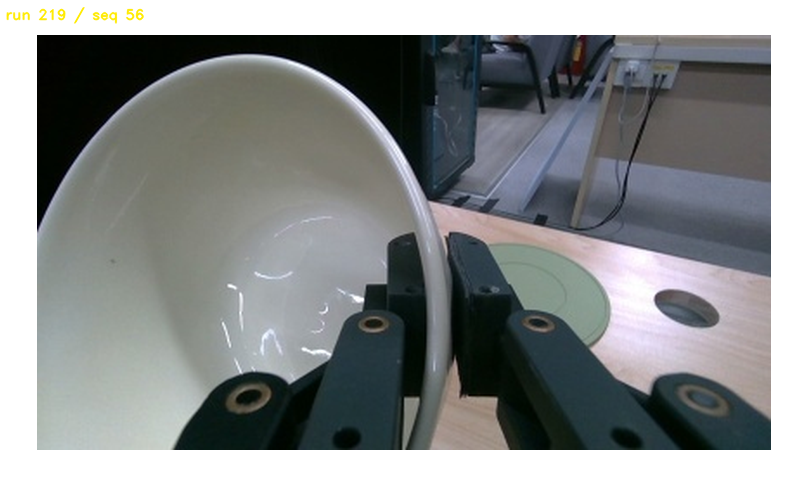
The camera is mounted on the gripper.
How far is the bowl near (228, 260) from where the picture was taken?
The depth is 17.4 centimetres.
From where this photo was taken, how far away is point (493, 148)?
Approximately 236.1 centimetres.
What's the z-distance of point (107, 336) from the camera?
It's about 14.9 centimetres away.
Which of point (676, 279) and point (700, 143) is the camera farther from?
Point (700, 143) is the more distant one.
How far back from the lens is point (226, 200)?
It's 16.6 centimetres away.
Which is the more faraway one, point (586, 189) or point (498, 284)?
Point (586, 189) is the farther one.
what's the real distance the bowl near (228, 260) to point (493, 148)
Around 235.8 centimetres.
